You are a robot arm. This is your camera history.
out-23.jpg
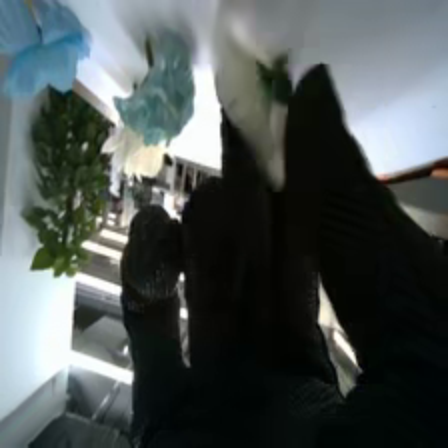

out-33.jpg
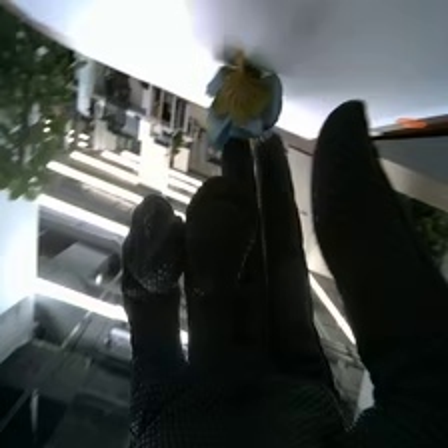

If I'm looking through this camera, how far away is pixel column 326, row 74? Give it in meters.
0.113 metres
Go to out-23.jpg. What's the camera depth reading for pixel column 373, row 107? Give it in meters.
0.128 metres
